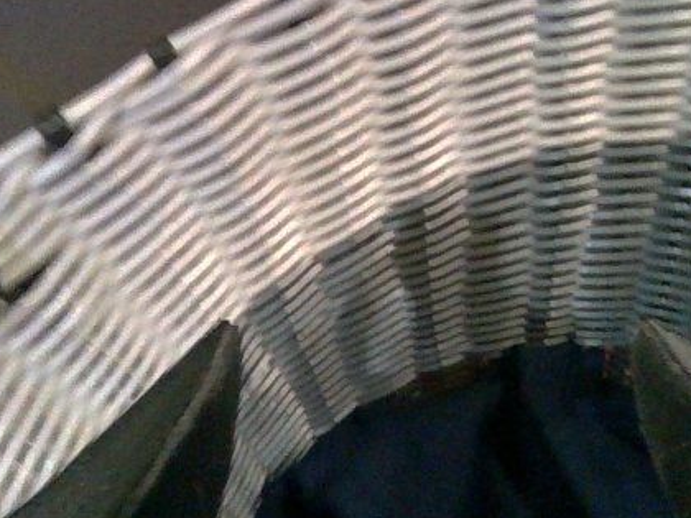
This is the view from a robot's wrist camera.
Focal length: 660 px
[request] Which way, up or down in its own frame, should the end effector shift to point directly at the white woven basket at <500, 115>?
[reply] down
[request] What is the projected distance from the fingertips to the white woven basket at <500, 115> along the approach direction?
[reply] 17 centimeters
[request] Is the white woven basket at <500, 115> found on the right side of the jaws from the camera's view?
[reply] yes
